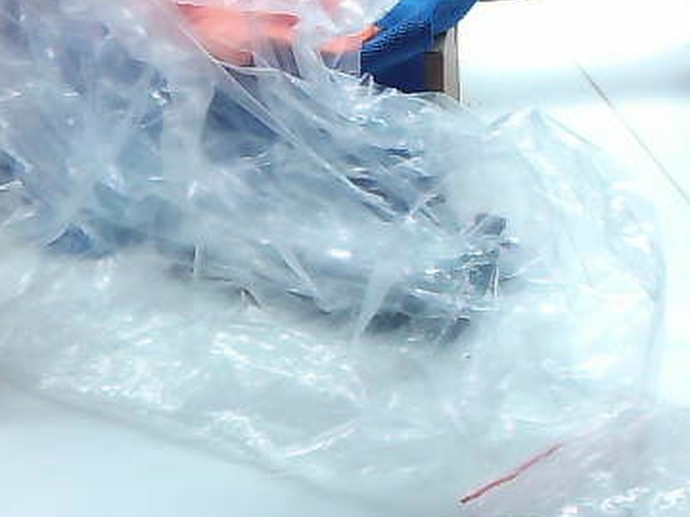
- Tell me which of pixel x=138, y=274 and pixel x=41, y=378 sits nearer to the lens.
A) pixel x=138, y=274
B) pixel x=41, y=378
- B) pixel x=41, y=378
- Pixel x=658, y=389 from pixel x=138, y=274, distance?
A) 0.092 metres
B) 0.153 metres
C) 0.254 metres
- C) 0.254 metres
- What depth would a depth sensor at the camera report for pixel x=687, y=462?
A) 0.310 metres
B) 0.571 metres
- A) 0.310 metres
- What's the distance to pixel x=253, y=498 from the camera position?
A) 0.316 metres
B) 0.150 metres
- A) 0.316 metres
